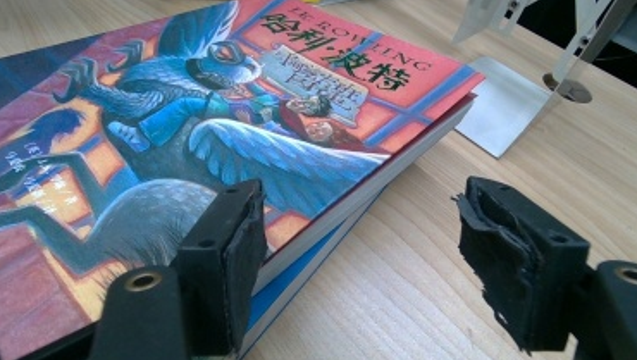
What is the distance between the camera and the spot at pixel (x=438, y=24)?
403 mm or so.
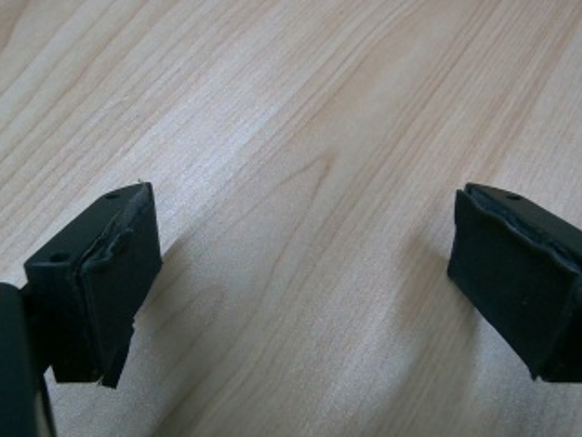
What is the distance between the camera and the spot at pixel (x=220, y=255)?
102 mm or so.
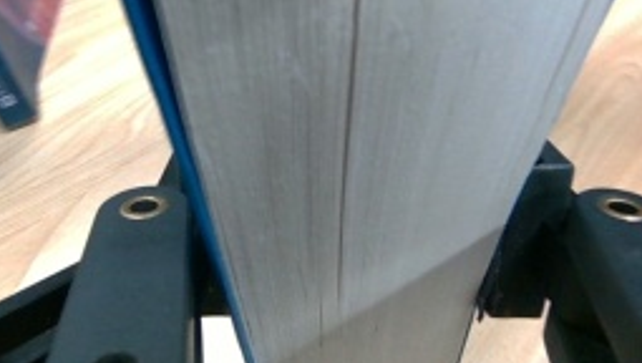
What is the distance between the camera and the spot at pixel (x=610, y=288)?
65 mm or so.
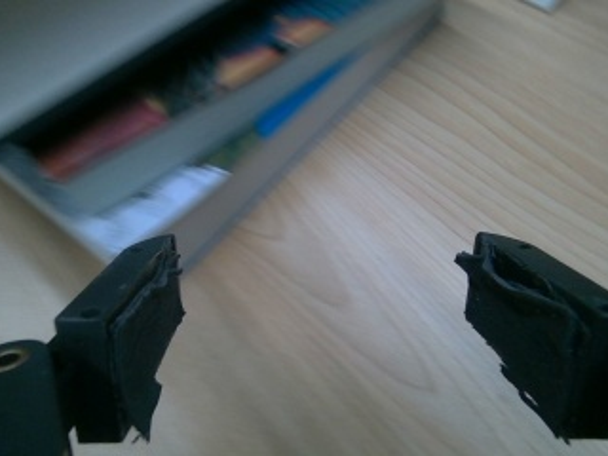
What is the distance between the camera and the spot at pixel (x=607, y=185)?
185 mm or so.
